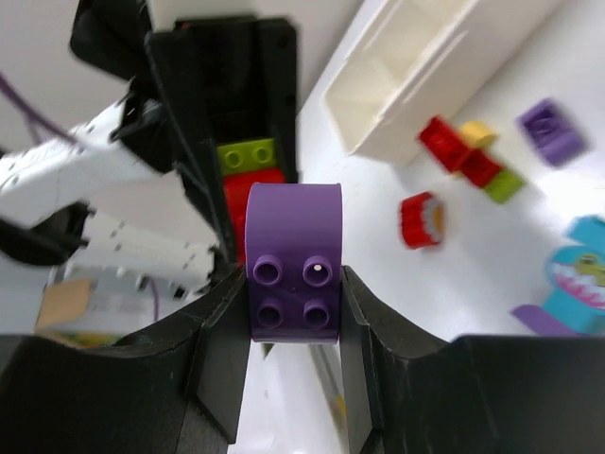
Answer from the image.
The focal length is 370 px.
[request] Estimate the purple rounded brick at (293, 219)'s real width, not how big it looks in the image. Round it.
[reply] Approximately 3 cm.
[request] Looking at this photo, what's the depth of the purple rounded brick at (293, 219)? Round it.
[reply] Approximately 12 cm.
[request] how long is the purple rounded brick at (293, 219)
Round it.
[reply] Approximately 5 cm.
